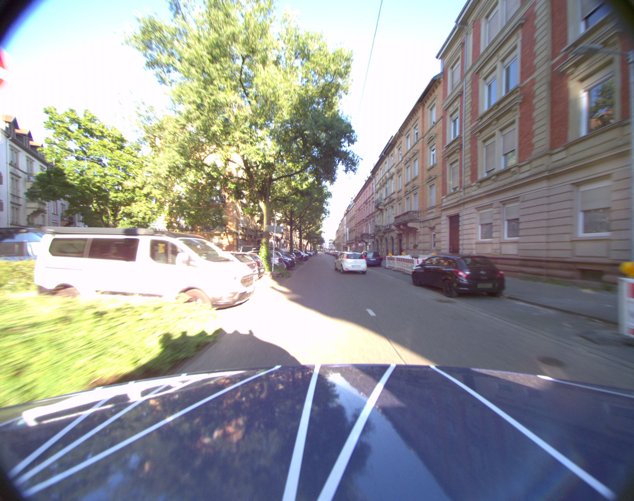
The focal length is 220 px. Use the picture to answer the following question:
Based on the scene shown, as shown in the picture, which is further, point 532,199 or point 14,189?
point 14,189

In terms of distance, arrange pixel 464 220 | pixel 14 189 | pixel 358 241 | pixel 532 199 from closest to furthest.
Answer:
pixel 532 199
pixel 464 220
pixel 14 189
pixel 358 241

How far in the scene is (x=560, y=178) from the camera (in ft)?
28.7

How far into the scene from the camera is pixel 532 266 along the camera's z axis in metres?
9.77

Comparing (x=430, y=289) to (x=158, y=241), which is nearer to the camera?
(x=158, y=241)

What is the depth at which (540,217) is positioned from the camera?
372 inches

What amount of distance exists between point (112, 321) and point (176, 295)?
1894mm

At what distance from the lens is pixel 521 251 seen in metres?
10.3

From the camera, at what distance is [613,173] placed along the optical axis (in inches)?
281

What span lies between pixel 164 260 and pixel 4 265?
8.56 meters

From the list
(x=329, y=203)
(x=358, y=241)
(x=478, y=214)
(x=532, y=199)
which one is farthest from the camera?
(x=358, y=241)

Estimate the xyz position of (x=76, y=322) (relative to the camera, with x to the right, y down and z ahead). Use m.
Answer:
(-2.76, 0.80, 2.55)

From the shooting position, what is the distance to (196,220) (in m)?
18.5

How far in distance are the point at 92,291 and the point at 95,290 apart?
0.06 metres

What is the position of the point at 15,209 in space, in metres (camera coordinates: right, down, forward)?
(-38.70, -5.63, 28.49)

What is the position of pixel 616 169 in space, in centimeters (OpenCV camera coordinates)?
(955, -267, 712)

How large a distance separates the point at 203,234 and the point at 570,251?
29147mm

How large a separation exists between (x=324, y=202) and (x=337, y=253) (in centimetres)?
3214

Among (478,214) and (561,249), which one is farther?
(478,214)

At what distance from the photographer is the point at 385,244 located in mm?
33313

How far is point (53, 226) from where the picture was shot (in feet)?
124

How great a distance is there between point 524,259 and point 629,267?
3.57m

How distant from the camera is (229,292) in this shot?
518 centimetres
